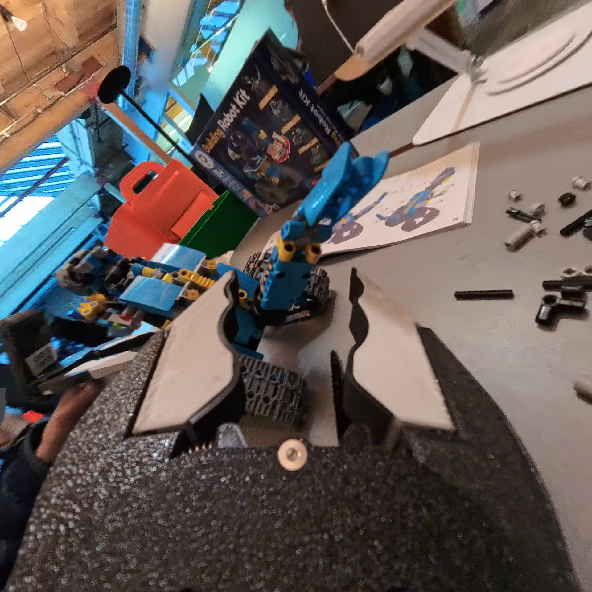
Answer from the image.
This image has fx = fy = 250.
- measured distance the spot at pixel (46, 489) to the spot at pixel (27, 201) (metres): 7.40
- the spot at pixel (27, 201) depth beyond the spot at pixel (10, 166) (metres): 1.12
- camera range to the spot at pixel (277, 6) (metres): 3.14
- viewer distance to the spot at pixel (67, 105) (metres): 4.08
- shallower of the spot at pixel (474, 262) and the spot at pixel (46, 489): spot at pixel (46, 489)
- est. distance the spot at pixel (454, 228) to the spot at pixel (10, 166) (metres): 6.05
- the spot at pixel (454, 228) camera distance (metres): 0.21
